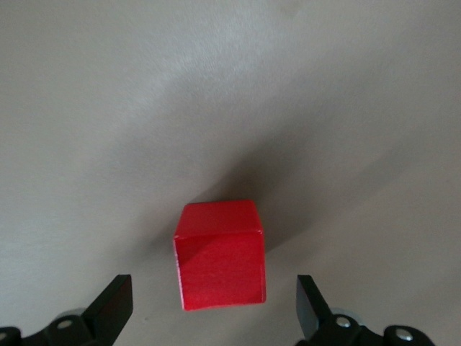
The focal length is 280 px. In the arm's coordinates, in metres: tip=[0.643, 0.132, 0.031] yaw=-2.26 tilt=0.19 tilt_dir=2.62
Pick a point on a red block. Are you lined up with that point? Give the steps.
Red block: pixel (220, 264)
Going straight down, the gripper lands at: (215, 281)
Error right in the picture ≈ 0.004 m
Error up in the picture ≈ 0.024 m
Picture right, in the arm's axes = (cos(yaw), sin(yaw)) = (cos(-2.26), sin(-2.26)) = (-0.636, -0.772)
Picture up, in the arm's axes = (-sin(yaw), cos(yaw)) = (0.772, -0.636)
Move = error right · picture right + error up · picture up = 0.004 · (-0.636, -0.772) + 0.024 · (0.772, -0.636) = (0.016, -0.018) m
New position = tip + move = (0.643, 0.132) + (0.016, -0.018) = (0.659, 0.114) m
Distance to move = √(0.016² + (-0.018)²) = 0.024 m
Lined up (within 0.02 m)? 0.024 ≥ 0.02, so no
